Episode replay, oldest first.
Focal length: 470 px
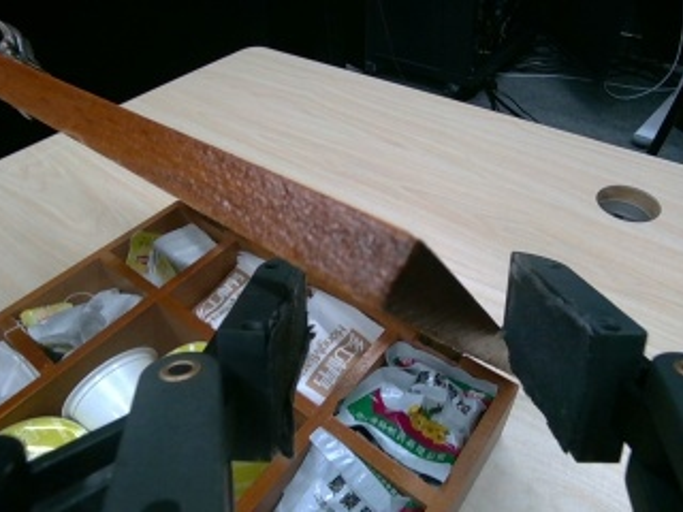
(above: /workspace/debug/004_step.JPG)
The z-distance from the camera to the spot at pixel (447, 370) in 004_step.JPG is 0.228m.
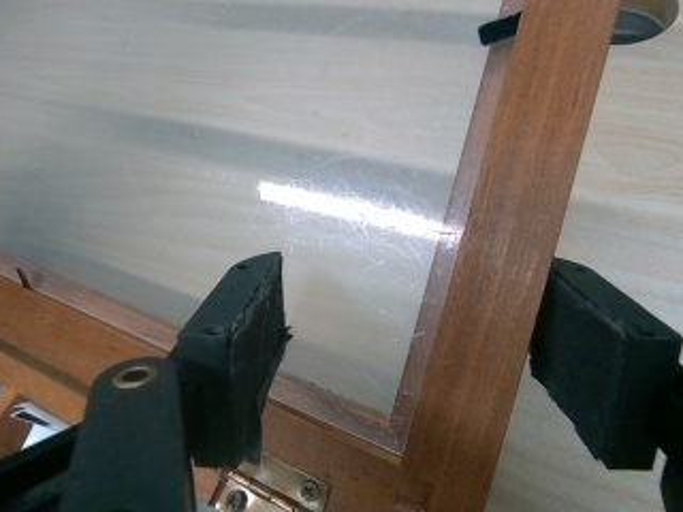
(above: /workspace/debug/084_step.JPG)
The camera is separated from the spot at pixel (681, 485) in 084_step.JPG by 0.061m.
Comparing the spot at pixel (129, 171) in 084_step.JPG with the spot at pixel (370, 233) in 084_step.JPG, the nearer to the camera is the spot at pixel (370, 233) in 084_step.JPG.
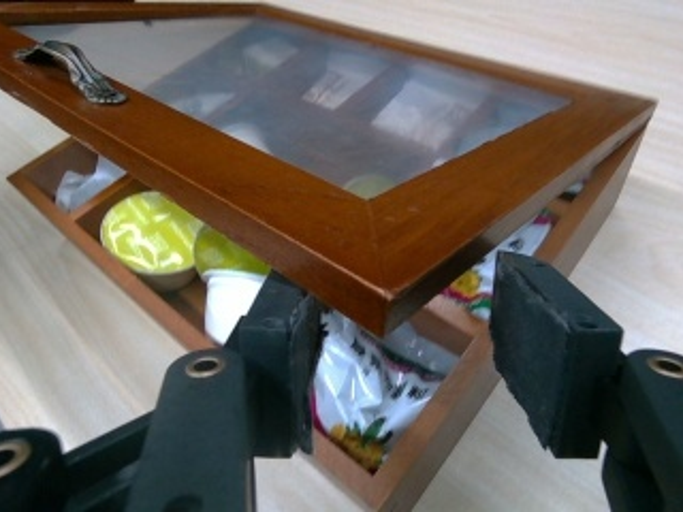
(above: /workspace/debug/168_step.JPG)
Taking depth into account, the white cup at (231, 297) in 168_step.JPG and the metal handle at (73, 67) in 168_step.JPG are 0.092m apart.
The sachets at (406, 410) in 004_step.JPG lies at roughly 0.214m from the camera.
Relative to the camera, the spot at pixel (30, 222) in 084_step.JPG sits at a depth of 0.252m.
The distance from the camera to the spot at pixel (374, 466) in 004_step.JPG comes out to 0.192m.
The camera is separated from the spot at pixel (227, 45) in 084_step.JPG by 0.284m.
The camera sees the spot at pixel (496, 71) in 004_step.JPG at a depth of 1.827m.
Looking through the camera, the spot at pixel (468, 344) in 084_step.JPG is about 0.085m away.
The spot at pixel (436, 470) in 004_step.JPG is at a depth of 0.193m.
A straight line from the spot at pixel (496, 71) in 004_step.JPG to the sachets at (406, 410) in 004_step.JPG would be 1.902m long.
